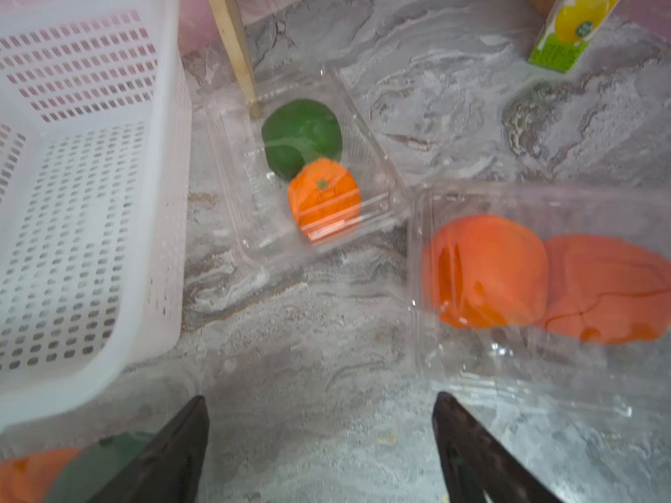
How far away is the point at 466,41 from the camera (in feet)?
1.173

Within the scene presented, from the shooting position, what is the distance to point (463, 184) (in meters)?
0.276

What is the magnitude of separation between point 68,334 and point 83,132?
24.1 cm

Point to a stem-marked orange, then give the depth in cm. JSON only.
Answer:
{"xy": [325, 198], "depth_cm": 22.1}

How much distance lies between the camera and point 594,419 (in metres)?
0.198

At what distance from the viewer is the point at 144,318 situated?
0.441 ft

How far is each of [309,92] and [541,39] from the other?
25.6 cm

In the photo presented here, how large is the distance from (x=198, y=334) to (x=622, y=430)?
30.8 cm

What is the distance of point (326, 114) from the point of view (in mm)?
249

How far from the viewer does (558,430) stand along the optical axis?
0.196 metres

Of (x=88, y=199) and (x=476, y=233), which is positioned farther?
(x=88, y=199)

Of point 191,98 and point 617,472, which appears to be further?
point 191,98

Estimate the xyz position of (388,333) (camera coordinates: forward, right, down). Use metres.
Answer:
(0.226, 0.041, 0.060)

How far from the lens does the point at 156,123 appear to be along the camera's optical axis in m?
0.183

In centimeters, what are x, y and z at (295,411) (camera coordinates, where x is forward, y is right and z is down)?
(20.7, -3.0, 11.0)

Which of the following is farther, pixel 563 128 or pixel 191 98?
pixel 191 98

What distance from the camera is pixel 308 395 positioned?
211mm

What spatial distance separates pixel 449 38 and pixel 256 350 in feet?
1.350

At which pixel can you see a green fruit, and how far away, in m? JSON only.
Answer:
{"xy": [300, 130], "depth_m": 0.237}
